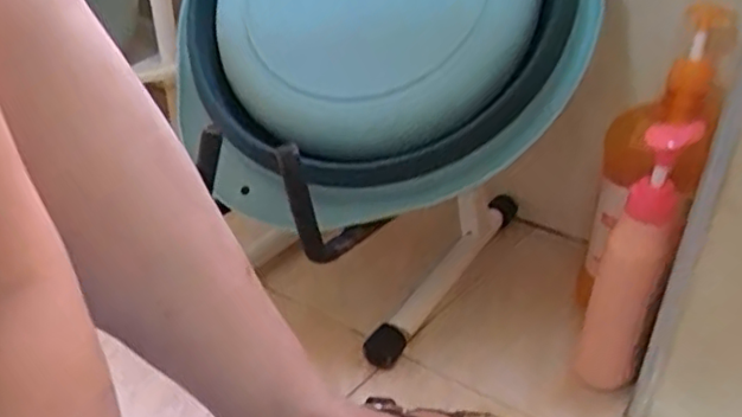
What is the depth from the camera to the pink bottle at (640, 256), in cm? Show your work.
Edge pixels: (678, 124), (595, 389)
True size across the line of sight ≈ 22.5 cm
Size in the image = √((678 - 595)² + (389 - 124)²) = 278 px
Focal length ≈ 730 px
Depth = focal length · true size / size in the image = 730 · 22.5 / 278 = 59.1 cm
